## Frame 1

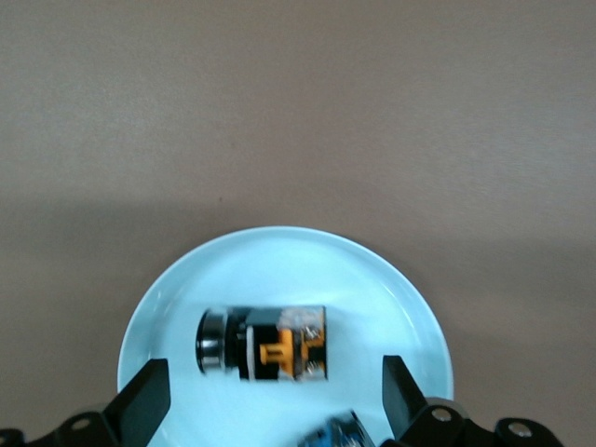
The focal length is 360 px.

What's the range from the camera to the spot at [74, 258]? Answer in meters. Roughly 0.218 meters from the viewpoint.
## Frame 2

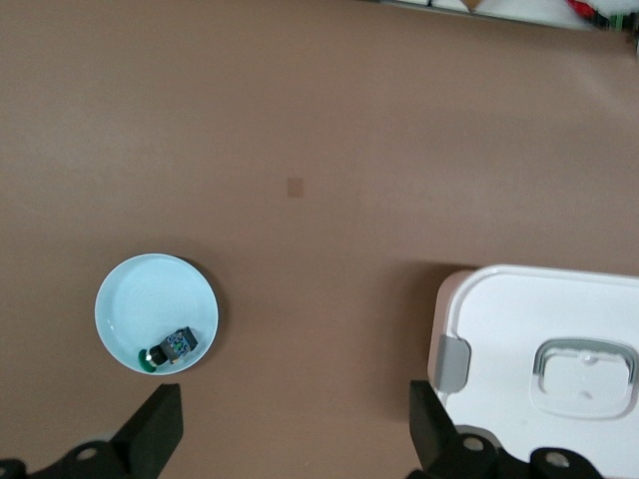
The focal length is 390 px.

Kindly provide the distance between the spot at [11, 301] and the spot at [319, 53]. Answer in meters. approx 0.608 meters
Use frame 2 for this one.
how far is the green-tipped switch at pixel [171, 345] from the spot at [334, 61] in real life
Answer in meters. Estimated: 0.485 meters.
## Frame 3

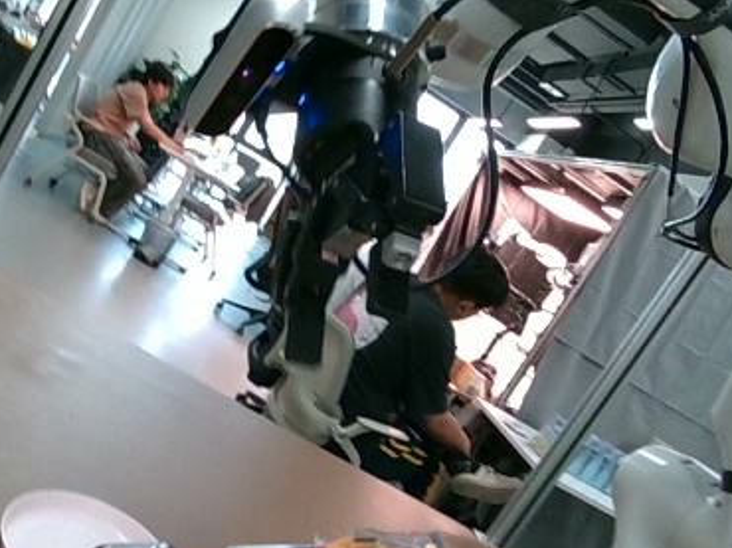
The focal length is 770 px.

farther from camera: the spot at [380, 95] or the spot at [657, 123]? The spot at [657, 123].
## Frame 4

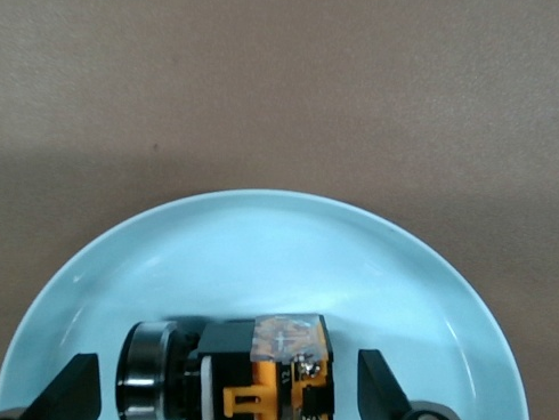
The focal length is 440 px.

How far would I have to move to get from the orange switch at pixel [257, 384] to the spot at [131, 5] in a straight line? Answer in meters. They're about 0.136 meters apart.
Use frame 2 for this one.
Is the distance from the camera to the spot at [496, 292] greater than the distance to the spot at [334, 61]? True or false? false
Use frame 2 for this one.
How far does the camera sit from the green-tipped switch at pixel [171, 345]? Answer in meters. The green-tipped switch at pixel [171, 345] sits about 0.567 meters away.
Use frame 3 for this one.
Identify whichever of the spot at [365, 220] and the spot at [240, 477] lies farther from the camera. The farther one is the spot at [240, 477].
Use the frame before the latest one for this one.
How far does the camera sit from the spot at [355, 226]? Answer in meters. Estimated at 0.420 meters.
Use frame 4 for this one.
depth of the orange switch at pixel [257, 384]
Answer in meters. 0.136 meters, roughly.
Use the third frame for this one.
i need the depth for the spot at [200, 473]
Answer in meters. It's roughly 1.110 meters from the lens.
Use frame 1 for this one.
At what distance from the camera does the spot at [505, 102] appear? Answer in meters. 0.200 meters, roughly.
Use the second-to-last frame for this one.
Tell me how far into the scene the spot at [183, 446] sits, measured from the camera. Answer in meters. That's 1.162 meters.
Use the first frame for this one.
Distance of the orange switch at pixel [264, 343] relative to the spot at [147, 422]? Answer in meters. It's about 0.064 meters.
